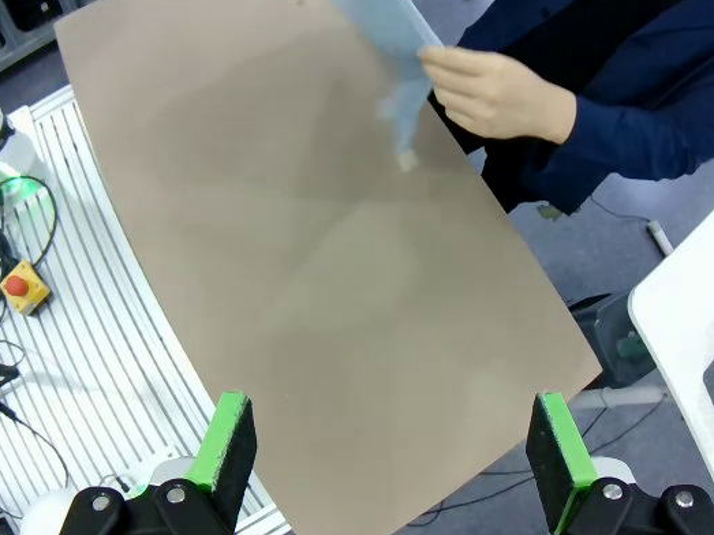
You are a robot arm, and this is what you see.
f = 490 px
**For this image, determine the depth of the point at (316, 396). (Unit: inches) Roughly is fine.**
29 inches

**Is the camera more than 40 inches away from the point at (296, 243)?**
No

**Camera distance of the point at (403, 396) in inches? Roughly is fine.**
30 inches

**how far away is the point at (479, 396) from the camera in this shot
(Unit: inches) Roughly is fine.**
30 inches

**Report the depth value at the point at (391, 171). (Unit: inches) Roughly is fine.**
34 inches

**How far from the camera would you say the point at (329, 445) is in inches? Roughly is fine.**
28 inches

